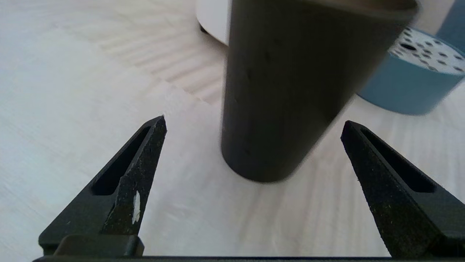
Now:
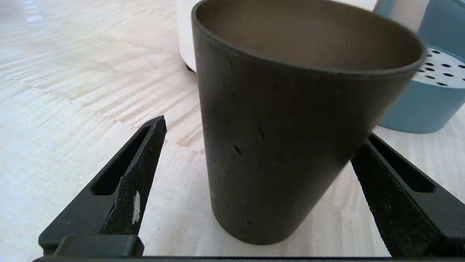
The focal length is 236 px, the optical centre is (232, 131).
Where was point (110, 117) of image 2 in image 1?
[127, 61]
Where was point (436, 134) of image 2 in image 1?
[422, 117]
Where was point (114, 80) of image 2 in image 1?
[132, 31]
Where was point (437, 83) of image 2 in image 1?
[428, 66]
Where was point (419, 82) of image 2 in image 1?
[411, 62]
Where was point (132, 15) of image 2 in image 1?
out of view
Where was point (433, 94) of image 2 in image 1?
[422, 76]
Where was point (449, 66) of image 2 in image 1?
[446, 55]
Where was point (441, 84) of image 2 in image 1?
[432, 67]
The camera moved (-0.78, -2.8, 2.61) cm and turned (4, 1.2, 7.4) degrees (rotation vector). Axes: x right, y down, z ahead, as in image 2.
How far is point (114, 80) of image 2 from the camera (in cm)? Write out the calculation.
Match in image 1: (132, 31)
Lens distortion: small
With the camera's turn undone = (132, 31) rotated by (-4, -1.2, -7.4) degrees = (118, 63)
Parallax in y = 63 - 80 = -17 px
Pixels from centre = 63 - 131 = -68 px
Depth = (focal length × move down - pixels from centre × move ahead) / parallax = (236 × (-2.8) - (-68) × 2.61) / (-17) = (-660.8 - (-177.48)) / (-17) = -483.32 / (-17) = 28.4 cm
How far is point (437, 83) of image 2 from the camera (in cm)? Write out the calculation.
Match in image 1: (428, 66)
Lens distortion: small
With the camera's turn undone = (428, 66) rotated by (-4, -1.2, -7.4) degrees = (408, 61)
Parallax in x = 408 - 437 = -29 px
Pixels from centre = 408 - 232 = 176 px
Depth = (focal length × move right - pixels from centre × move ahead) / parallax = (236 × (-0.78) - 176 × 2.61) / (-29) = (-184.08 - 459.36) / (-29) = -643.44 / (-29) = 22.2 cm
